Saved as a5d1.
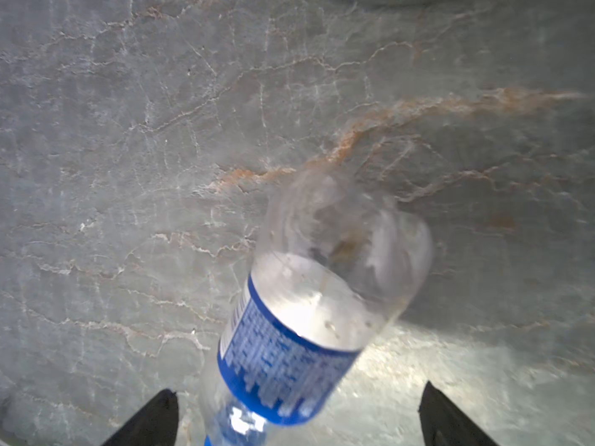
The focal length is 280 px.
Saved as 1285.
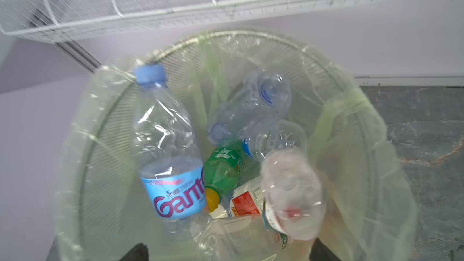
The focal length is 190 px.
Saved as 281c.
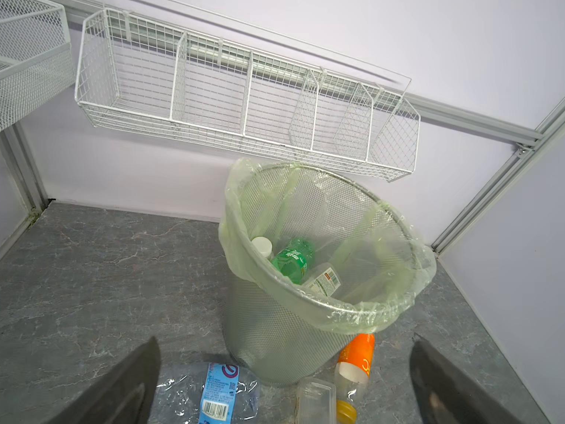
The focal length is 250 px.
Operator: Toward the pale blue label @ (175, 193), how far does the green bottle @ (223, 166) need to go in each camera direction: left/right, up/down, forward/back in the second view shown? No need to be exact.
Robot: left: 0.05 metres, down: 0.02 metres, back: 0.09 metres
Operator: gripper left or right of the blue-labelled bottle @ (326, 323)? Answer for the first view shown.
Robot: left
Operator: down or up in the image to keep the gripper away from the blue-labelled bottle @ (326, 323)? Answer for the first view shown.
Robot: down
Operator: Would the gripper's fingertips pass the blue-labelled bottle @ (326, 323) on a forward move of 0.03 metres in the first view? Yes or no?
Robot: yes
